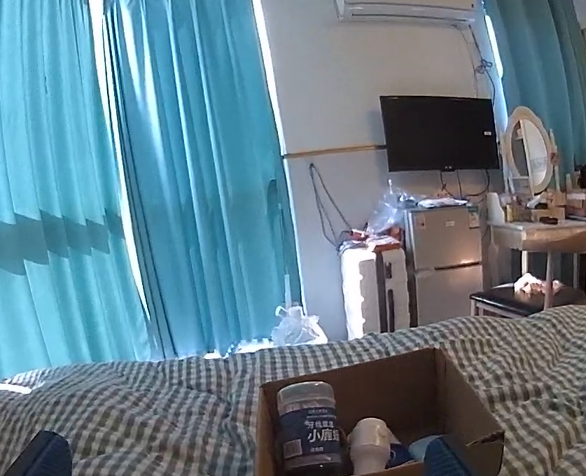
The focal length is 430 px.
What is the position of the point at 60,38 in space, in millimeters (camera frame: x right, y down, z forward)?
(-1026, -986, 1650)

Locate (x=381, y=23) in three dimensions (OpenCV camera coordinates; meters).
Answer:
(0.555, -1.320, 2.366)

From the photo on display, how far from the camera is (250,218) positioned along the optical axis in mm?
2503

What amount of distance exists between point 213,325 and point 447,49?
7.412ft

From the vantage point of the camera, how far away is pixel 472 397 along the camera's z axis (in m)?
0.38

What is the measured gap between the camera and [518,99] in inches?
95.08

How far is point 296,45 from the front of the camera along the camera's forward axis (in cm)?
236.1

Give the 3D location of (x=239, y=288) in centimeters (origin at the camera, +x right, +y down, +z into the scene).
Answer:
(-31.3, 29.8, 251.5)

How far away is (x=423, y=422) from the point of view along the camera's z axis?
1.620ft

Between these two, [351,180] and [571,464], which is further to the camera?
[351,180]

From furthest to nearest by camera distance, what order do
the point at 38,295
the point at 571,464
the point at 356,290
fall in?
the point at 356,290 > the point at 38,295 > the point at 571,464

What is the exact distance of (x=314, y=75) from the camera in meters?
2.38

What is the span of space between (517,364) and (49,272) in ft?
4.65

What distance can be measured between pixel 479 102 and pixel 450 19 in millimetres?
577

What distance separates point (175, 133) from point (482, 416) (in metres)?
2.35

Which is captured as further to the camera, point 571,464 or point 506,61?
point 506,61

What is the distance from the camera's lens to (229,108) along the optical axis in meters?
2.44

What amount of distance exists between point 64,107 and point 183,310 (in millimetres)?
1361

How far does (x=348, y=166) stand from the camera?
7.931ft

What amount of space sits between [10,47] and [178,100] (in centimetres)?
122.8

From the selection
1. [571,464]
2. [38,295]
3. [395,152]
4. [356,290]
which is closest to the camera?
[571,464]

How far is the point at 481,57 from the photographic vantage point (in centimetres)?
243.2

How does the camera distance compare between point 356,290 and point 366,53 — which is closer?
point 356,290
